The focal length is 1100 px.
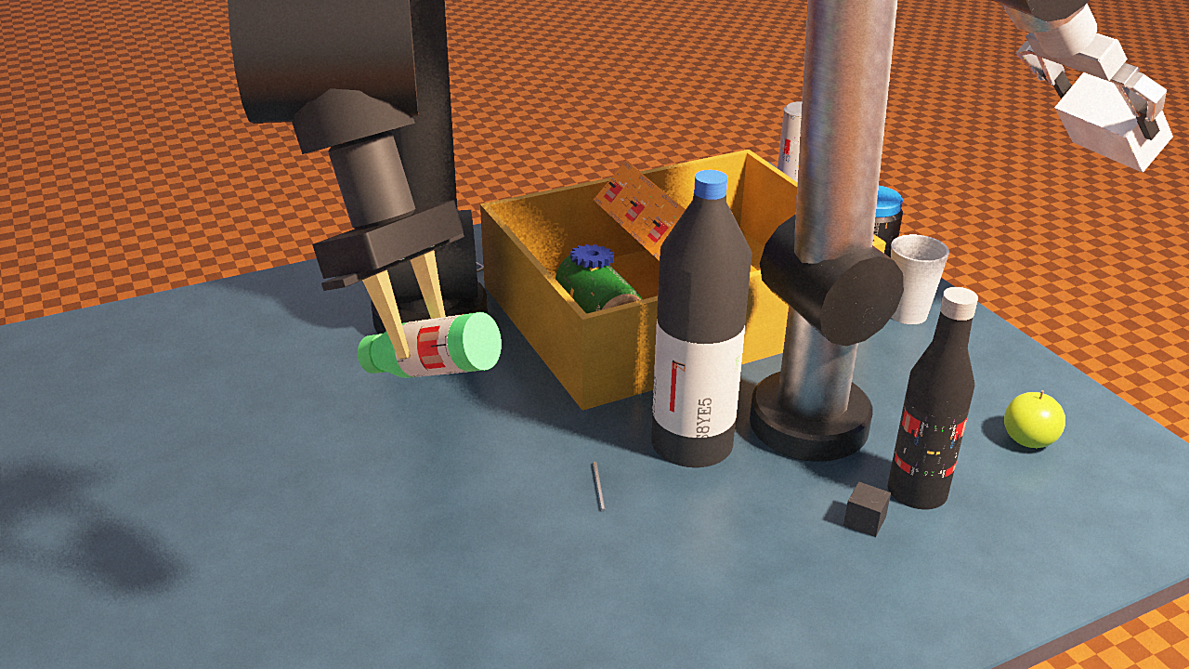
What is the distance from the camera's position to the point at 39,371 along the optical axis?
1.29 meters

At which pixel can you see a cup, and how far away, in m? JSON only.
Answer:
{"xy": [918, 274], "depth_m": 1.338}

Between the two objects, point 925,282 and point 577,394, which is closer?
point 577,394

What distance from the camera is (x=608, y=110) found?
375.7 cm

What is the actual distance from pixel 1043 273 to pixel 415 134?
7.070 feet

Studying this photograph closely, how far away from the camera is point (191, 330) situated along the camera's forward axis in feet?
4.47

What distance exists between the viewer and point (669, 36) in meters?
4.41

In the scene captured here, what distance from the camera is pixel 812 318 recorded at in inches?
42.12

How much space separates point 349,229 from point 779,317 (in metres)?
1.96

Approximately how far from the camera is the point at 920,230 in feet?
9.97

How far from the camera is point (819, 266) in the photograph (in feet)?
3.47

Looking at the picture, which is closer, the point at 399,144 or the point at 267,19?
the point at 267,19

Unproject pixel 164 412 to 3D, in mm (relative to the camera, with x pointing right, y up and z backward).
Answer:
(-476, -86, -1223)

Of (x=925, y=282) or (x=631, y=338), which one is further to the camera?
(x=925, y=282)

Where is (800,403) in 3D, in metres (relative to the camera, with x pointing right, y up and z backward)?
(0.215, -0.072, -1.155)

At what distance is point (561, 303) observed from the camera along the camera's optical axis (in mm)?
1211

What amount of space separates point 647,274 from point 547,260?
0.445ft

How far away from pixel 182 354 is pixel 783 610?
772mm
